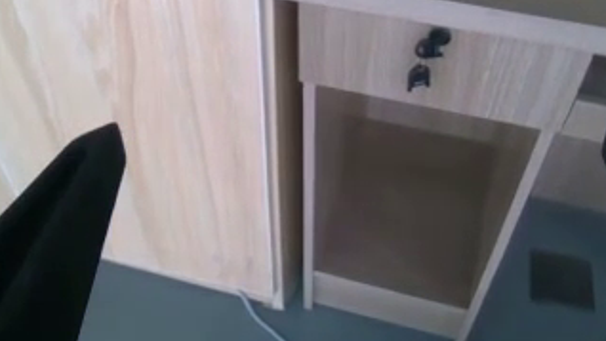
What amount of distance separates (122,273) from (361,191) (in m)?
0.426

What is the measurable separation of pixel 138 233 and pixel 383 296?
384 millimetres

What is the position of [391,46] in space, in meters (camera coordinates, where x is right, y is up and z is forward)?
(0.084, 0.117, 0.599)

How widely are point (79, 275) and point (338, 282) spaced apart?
885 millimetres

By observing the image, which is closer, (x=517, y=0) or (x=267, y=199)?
(x=517, y=0)

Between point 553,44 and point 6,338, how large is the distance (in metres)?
0.540

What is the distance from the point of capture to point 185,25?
0.637m

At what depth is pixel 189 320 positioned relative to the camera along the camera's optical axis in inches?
40.31

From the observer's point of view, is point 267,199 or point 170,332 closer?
point 267,199

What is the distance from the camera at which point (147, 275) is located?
107.1 centimetres

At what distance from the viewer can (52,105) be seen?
2.559 ft

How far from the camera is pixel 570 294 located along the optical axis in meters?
1.066

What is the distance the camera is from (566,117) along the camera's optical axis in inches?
24.17

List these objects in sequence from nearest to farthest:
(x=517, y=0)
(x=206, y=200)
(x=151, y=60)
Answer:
(x=517, y=0)
(x=151, y=60)
(x=206, y=200)

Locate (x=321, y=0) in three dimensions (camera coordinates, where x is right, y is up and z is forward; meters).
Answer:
(0.016, 0.153, 0.573)

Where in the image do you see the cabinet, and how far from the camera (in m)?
(75, 6), 0.654 m

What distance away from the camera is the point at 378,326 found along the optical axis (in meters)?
1.025

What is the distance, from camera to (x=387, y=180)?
1.073 metres
